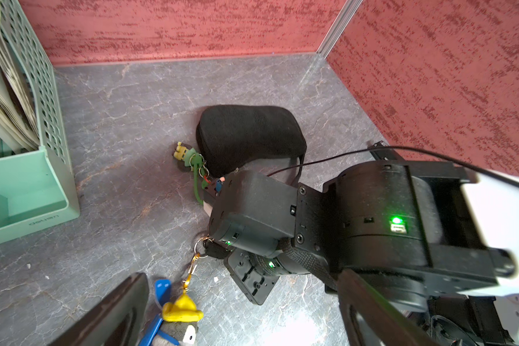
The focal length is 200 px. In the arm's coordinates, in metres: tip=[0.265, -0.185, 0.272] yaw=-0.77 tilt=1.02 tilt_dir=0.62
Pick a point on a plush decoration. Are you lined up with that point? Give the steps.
Plush decoration: pixel (181, 311)
Spot straight below the gripper: (195, 288)
Error right in the picture ~ -0.017 m
Error up in the picture ~ -0.025 m
Picture right, in the arm's axes = (cos(yaw), sin(yaw)) = (cos(-0.77), sin(-0.77)) = (0.718, -0.696)
Picture up, in the arm's axes = (-sin(yaw), cos(yaw)) = (0.696, 0.718)
Move = error right * picture right + error up * picture up = -0.017 * (0.718, -0.696) + (-0.025) * (0.696, 0.718) = (-0.030, -0.006) m
New position = tip + move = (0.265, -0.185) + (-0.030, -0.006) = (0.235, -0.191) m
Length of the move = sqrt((-0.030)**2 + (-0.006)**2) = 0.031 m
Lined up (within 0.02 m)? 0.031 >= 0.02, so no
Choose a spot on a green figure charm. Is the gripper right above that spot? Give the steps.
Green figure charm: pixel (189, 155)
Spot straight below the gripper: (195, 288)
Error right in the picture ~ -0.038 m
Error up in the picture ~ 0.214 m
Picture right, in the arm's axes = (cos(yaw), sin(yaw)) = (cos(-0.77), sin(-0.77)) = (0.718, -0.696)
Picture up, in the arm's axes = (-sin(yaw), cos(yaw)) = (0.696, 0.718)
Move = error right * picture right + error up * picture up = -0.038 * (0.718, -0.696) + 0.214 * (0.696, 0.718) = (0.122, 0.180) m
New position = tip + move = (0.265, -0.185) + (0.122, 0.180) = (0.387, -0.005) m
Length of the move = sqrt(0.122**2 + 0.180**2) = 0.217 m
Lined up (within 0.02 m)? 0.217 >= 0.02, so no
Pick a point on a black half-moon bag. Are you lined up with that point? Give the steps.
Black half-moon bag: pixel (252, 136)
Spot straight below the gripper: (195, 288)
Error right in the picture ~ 0.096 m
Error up in the picture ~ 0.287 m
Picture right, in the arm's axes = (cos(yaw), sin(yaw)) = (cos(-0.77), sin(-0.77)) = (0.718, -0.696)
Picture up, in the arm's axes = (-sin(yaw), cos(yaw)) = (0.696, 0.718)
Move = error right * picture right + error up * picture up = 0.096 * (0.718, -0.696) + 0.287 * (0.696, 0.718) = (0.269, 0.139) m
New position = tip + move = (0.265, -0.185) + (0.269, 0.139) = (0.534, -0.046) m
Length of the move = sqrt(0.269**2 + 0.139**2) = 0.303 m
Lined up (within 0.02 m)? 0.303 >= 0.02, so no
